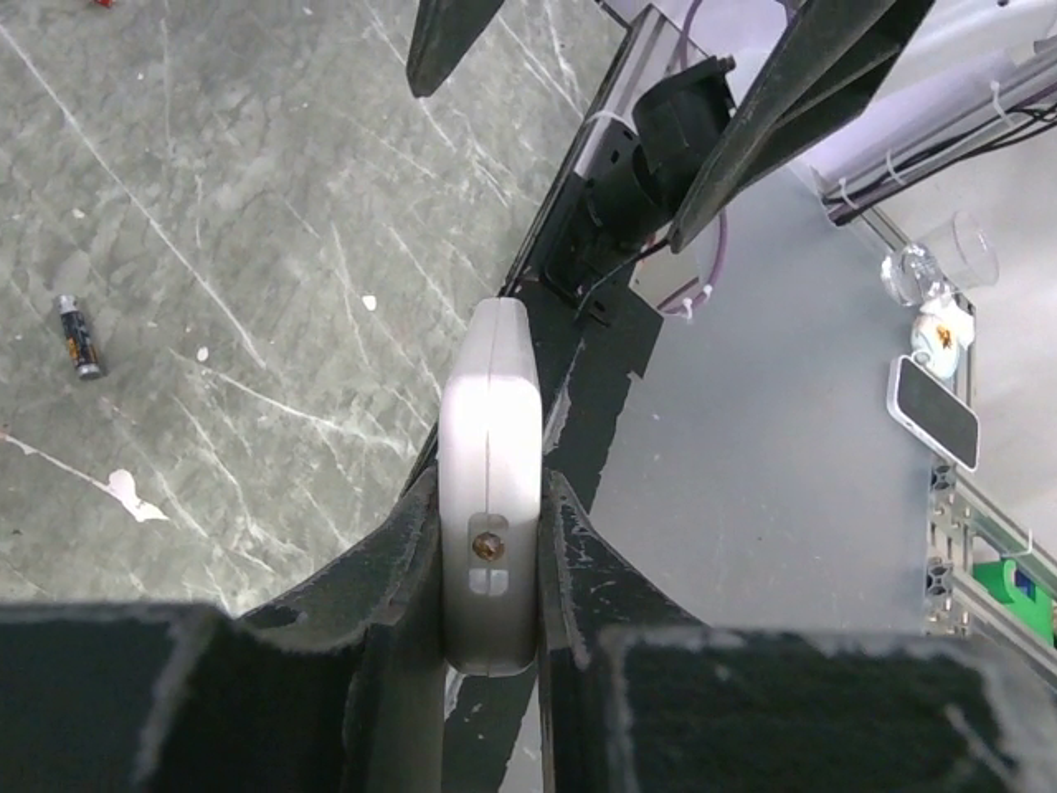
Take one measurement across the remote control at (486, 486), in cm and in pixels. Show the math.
True size ≈ 1.6 cm
Endpoints: (438, 486), (540, 486)
Size in the image = 540 − 438 = 102 px
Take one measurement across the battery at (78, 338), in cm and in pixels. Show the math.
True size ≈ 4.5 cm
Endpoints: (64, 294), (92, 379)
Size in the image = √((92 − 64)² + (379 − 294)²) = 89 px
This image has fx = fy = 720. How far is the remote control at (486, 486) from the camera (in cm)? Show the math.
Depth = focal length × true size ÷ size in the image = 720 × 1.6 ÷ 102 = 11.3 cm
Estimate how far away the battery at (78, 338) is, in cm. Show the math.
Depth = focal length × true size ÷ size in the image = 720 × 4.5 ÷ 89 = 36.4 cm
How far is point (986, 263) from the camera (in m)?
0.781
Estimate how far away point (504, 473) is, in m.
0.110
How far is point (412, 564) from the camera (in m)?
0.093
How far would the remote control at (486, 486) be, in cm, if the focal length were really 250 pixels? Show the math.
Depth = focal length × true size ÷ size in the image = 250 × 1.6 ÷ 102 = 3.9 cm
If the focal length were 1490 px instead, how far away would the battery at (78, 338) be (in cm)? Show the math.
Depth = focal length × true size ÷ size in the image = 1490 × 4.5 ÷ 89 = 75.3 cm
